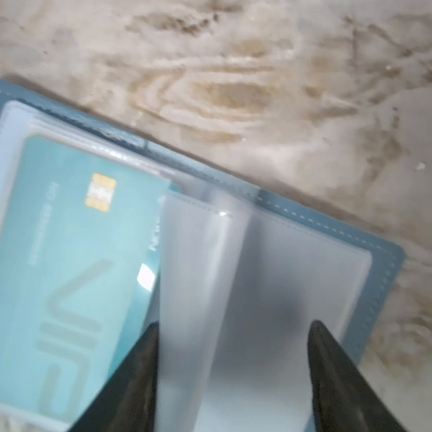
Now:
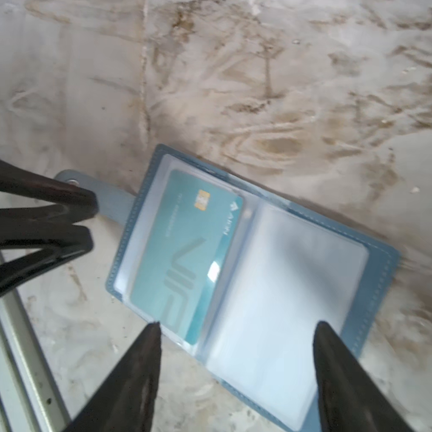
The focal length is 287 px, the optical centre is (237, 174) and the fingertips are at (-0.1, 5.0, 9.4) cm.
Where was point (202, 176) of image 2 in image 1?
[95, 147]
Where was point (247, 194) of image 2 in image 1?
[186, 179]
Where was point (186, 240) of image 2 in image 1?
[76, 265]
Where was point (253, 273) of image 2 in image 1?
[209, 306]
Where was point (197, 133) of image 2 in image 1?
[80, 63]
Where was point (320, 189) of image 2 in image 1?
[299, 165]
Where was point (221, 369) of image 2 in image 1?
out of view
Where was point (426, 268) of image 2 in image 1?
[427, 266]
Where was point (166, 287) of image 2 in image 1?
[41, 353]
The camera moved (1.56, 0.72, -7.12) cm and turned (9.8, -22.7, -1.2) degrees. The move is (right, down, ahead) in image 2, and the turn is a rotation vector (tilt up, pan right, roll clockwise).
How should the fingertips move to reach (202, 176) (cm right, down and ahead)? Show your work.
In image 1: (95, 147)
Lens distortion: small
Corrected for the turn = (95, 147) rotated by (-9.8, 22.7, 1.2) degrees = (219, 196)
Shift in y = 196 − 176 = 20 px
Pixels from centre = 196 − 174 = 22 px
Depth = (focal length × move down − pixels from centre × move ahead) / shift = (287 × 0.72 − 22 × (-7.12)) / 20 = (206.64 − (-156.64)) / 20 = 363.28 / 20 = 18.2 cm
Right of the camera = (x − centre x) × depth / focal length = (202 − 237) × 18.2 / 287 = -2.2 cm
Down from the camera = (y − centre y) × depth / focal length = (176 − 174) × 18.2 / 287 = 0.1 cm
Offset = (right, down, depth) − fingertips = (-2.2, 0.1, 18.2) − (-0.1, 5.0, 9.4) = (-2.1, -4.9, 8.8) cm
Between the fingers? no
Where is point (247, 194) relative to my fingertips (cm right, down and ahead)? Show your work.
In image 1: (186, 179)
Lens distortion: small
Corrected for the turn = (186, 179) rotated by (-9.8, 22.7, 1.2) degrees = (301, 230)
Shift in x = 301 − 247 = 54 px
Pixels from centre = 301 − 237 = 64 px
Depth = (focal length × move right − pixels from centre × move ahead) / shift = (287 × 1.56 − 64 × (-7.12)) / 54 = (447.72 − (-455.68)) / 54 = 903.4 / 54 = 16.7 cm
Right of the camera = (x − centre x) × depth / focal length = (247 − 237) × 16.7 / 287 = 0.6 cm
Down from the camera = (y − centre y) × depth / focal length = (194 − 174) × 16.7 / 287 = 1.2 cm
Offset = (right, down, depth) − fingertips = (0.6, 1.2, 16.7) − (-0.1, 5.0, 9.4) = (0.7, -3.8, 7.3) cm
Between the fingers? no
